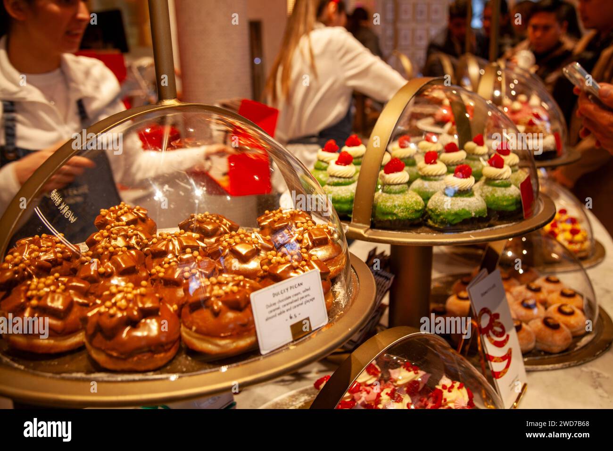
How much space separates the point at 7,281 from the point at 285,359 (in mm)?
643

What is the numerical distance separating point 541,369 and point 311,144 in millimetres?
1890

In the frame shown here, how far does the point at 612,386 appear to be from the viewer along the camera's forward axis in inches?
72.7

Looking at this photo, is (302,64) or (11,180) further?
(302,64)

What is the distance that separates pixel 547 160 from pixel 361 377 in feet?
6.71

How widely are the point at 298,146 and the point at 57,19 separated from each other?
58.8 inches

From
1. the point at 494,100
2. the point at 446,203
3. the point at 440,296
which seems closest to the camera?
the point at 446,203

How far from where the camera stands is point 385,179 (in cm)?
173

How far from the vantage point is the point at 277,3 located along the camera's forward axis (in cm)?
761

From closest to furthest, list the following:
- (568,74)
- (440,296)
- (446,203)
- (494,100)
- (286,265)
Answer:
(286,265) < (446,203) < (568,74) < (440,296) < (494,100)

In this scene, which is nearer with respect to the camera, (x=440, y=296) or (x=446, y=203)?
(x=446, y=203)

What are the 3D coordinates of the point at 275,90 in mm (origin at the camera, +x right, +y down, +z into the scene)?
(-194, -844, 3199)

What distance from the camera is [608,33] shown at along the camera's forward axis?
356cm

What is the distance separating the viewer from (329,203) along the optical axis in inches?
57.7

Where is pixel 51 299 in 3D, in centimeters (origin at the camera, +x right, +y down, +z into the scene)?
(-52, 15, 104)

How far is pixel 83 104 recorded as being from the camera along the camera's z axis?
8.48 ft

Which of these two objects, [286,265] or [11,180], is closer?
[286,265]

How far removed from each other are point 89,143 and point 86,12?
1.59 metres

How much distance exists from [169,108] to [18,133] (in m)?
1.52

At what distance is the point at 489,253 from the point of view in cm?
205

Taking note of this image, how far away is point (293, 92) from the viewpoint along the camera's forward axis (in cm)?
315

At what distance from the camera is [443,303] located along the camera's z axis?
2.39 meters

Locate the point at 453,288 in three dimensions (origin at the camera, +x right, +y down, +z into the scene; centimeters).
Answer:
(72, 31, 249)
